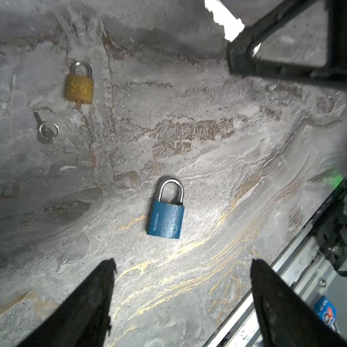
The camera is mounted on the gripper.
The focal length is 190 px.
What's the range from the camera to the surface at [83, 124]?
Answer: 8.4 inches
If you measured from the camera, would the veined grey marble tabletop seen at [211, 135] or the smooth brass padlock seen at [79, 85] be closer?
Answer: the smooth brass padlock
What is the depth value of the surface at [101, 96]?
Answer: 8.6 inches
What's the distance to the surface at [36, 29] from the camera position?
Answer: 8.1 inches
